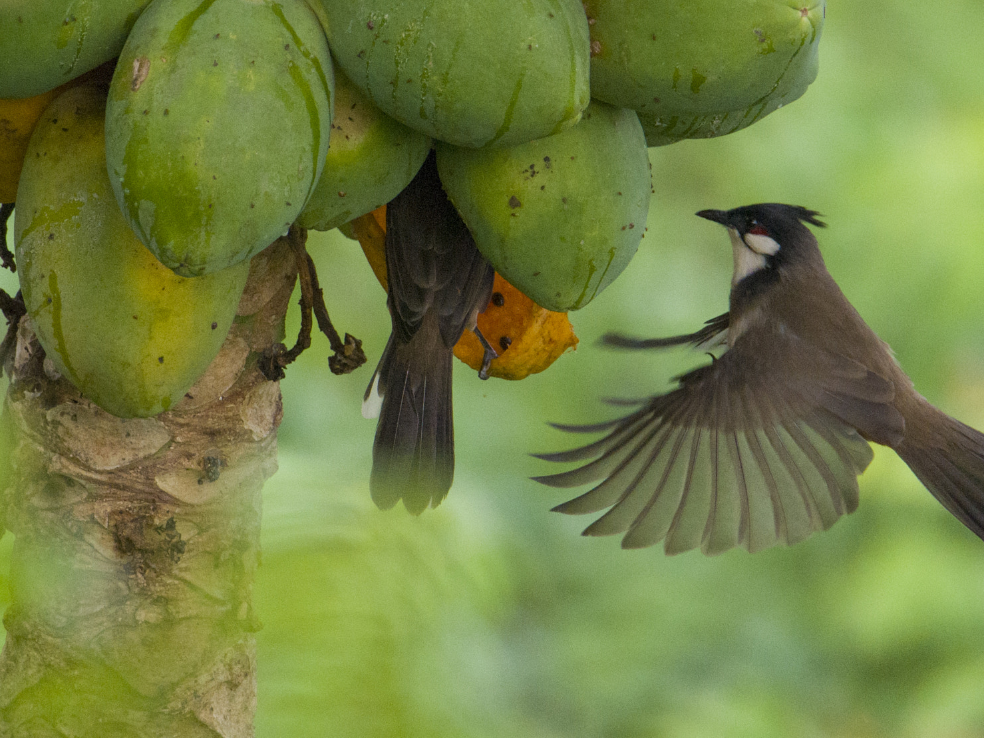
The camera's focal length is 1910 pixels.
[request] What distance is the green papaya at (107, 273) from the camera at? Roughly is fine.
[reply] I'd estimate 76 cm.
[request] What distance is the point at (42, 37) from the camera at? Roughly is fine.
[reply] I'd estimate 72 cm.
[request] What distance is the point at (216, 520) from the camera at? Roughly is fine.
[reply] I'd estimate 80 cm.
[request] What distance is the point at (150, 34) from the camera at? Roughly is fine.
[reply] I'd estimate 73 cm.
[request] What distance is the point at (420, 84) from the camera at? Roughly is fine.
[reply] I'd estimate 74 cm.
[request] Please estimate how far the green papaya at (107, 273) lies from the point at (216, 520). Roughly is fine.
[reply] 12 cm or so.
